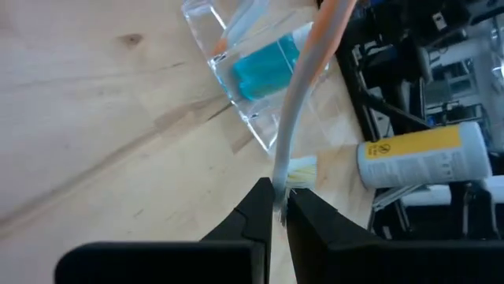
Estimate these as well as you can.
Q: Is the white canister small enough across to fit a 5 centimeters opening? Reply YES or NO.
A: NO.
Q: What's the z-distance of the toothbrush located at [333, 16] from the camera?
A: The toothbrush located at [333, 16] lies at roughly 6 centimeters from the camera.
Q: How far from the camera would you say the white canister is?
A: The picture puts the white canister at a depth of 46 centimeters.
